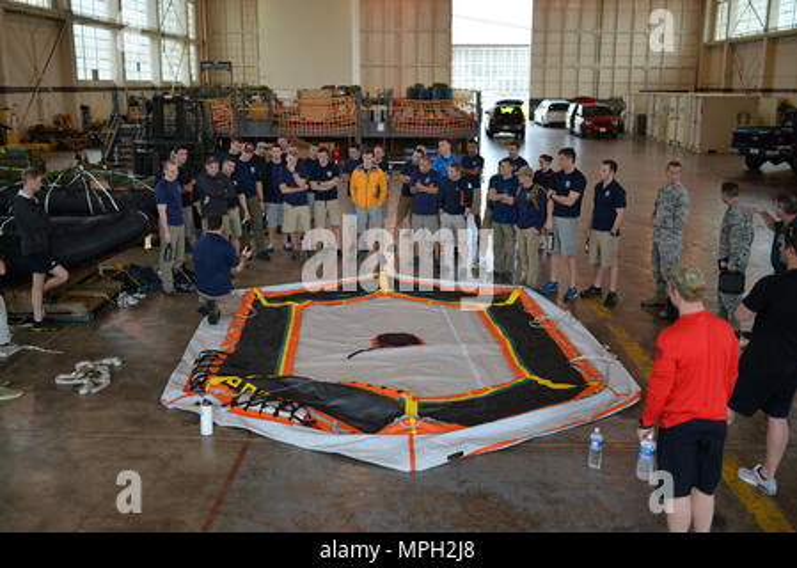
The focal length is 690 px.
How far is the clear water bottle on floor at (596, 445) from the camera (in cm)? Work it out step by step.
Edge pixels: (597, 427), (594, 469)
Real span ≈ 31.9 cm
Span in pixels = √((597 - 594)² + (469 - 427)²) = 42 px
Distance from the camera = focal length × real span / span in pixels = 690 × 31.9 / 42 = 524.1 cm
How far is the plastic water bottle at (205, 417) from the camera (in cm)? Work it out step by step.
Edge pixels: (205, 398), (206, 436)
Real span ≈ 31.4 cm
Span in pixels = √((206 - 205)² + (436 - 398)²) = 38 px
Distance from the camera = focal length × real span / span in pixels = 690 × 31.4 / 38 = 570.2 cm
